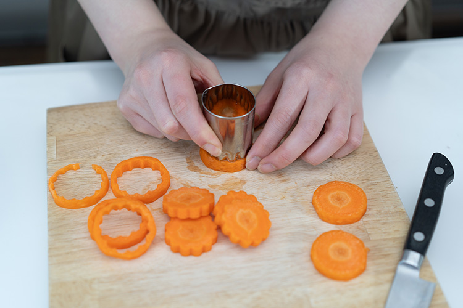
Set the gripper width for the metal cookie cutter: how wide is it?
A. 0.018 m
B. 0.010 m
C. 0.060 m
D. 0.033 m

D

Determine the length of the metal cookie cutter.
A. 0.015 m
B. 0.102 m
C. 0.054 m
D. 0.029 m

C

I want to know how far the metal cookie cutter is from the camera.
A. 0.466 m
B. 0.253 m

A

